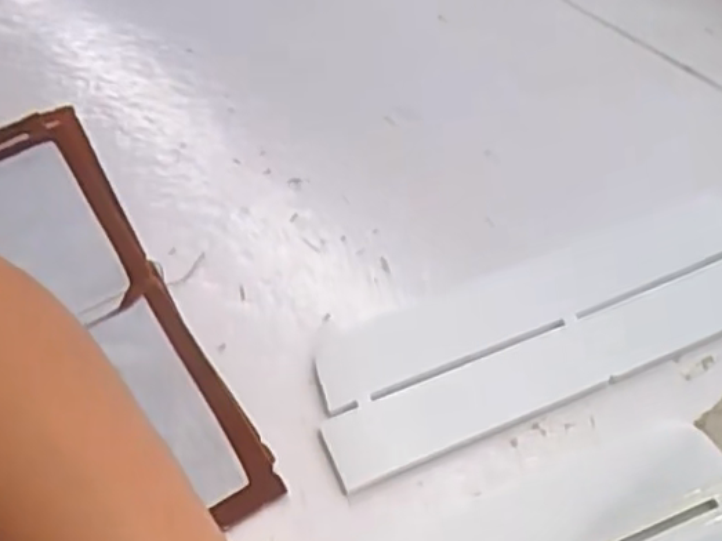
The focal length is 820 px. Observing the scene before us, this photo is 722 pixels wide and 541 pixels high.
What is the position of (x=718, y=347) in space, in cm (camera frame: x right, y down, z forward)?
(14.9, 3.2, 33.7)

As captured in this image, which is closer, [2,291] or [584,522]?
[2,291]

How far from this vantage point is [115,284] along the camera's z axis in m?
0.38

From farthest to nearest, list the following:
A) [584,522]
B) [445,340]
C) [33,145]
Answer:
[33,145] > [445,340] > [584,522]

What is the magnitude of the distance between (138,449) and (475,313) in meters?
0.17

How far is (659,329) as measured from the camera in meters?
0.34

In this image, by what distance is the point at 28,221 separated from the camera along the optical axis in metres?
0.41

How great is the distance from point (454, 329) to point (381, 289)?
0.140 ft

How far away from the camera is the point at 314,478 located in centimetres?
31.6

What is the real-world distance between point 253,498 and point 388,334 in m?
0.09

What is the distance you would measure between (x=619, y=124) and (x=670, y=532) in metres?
0.22

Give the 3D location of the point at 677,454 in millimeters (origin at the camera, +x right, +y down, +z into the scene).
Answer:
(120, 70, 306)

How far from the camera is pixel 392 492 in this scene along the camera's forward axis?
0.31 metres

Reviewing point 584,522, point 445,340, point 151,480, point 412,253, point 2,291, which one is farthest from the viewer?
point 412,253

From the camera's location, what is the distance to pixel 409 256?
38.5 centimetres

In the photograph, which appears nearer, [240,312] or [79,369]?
[79,369]

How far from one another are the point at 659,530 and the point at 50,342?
8.47 inches

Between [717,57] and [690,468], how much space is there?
0.26 metres

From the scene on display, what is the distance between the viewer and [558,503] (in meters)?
0.30

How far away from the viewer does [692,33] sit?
0.47m

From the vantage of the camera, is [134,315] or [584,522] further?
[134,315]

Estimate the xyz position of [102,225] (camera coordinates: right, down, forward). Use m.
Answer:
(-0.126, -0.022, 0.407)

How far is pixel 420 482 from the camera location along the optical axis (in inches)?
12.23
